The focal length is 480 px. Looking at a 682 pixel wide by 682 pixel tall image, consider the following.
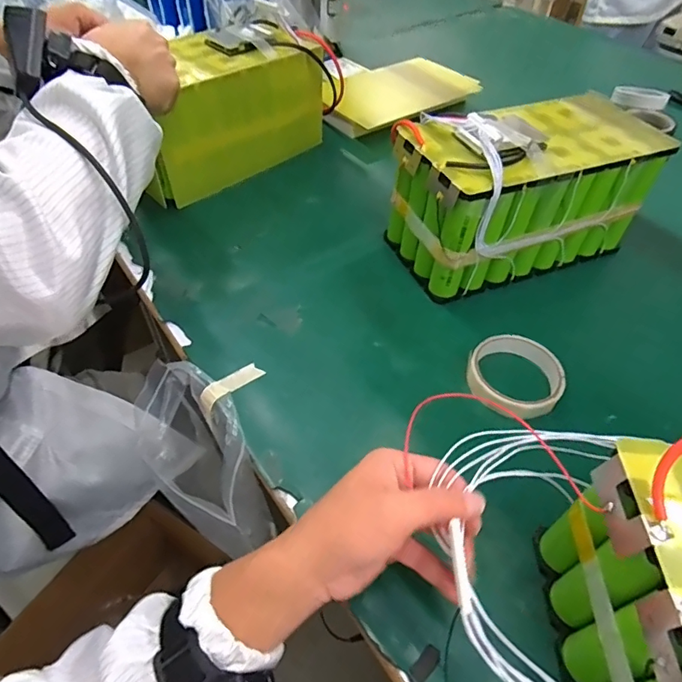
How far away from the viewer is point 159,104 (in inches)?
19.19

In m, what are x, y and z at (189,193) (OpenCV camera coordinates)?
(-0.204, -0.199, 0.647)

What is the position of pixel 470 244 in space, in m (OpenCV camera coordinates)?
(0.131, -0.098, 0.484)

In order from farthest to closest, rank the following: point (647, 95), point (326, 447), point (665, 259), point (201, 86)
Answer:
point (647, 95) > point (665, 259) > point (201, 86) > point (326, 447)

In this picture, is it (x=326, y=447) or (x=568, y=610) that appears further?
(x=326, y=447)

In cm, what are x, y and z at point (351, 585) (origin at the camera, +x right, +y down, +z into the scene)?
(0.6, 15.1, 29.6)

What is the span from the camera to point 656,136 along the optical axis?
1.715 ft

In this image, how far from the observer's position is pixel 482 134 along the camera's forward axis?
0.47m

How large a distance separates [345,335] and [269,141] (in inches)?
13.61

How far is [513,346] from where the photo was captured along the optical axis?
0.47 meters

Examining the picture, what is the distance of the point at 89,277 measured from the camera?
14.26 inches

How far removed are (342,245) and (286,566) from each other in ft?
1.39

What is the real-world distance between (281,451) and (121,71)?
365 millimetres

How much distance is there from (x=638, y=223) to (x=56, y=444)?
0.83 m

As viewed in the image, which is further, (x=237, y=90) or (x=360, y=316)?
(x=237, y=90)

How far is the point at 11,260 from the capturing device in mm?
316

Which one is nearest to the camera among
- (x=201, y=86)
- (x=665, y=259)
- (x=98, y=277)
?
(x=98, y=277)

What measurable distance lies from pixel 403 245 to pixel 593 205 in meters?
0.21

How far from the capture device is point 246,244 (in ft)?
1.99

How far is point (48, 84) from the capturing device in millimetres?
380

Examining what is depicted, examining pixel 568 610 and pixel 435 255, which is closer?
pixel 568 610

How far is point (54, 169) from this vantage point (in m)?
0.34

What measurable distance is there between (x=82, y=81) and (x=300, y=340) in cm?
29.5
